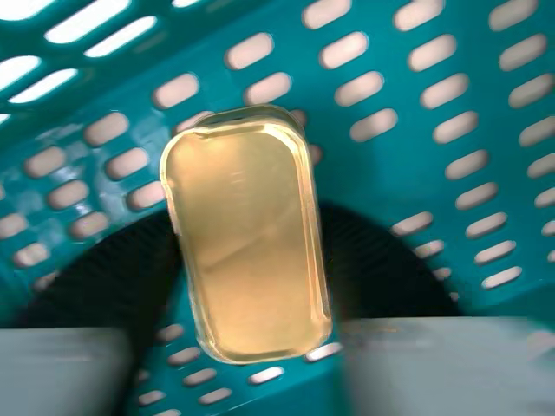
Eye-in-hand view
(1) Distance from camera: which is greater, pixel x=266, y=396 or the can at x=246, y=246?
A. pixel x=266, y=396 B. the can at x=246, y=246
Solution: A
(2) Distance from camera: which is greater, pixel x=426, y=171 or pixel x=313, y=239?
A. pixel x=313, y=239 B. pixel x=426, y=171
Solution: B
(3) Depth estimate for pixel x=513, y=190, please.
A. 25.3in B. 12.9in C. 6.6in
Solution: C
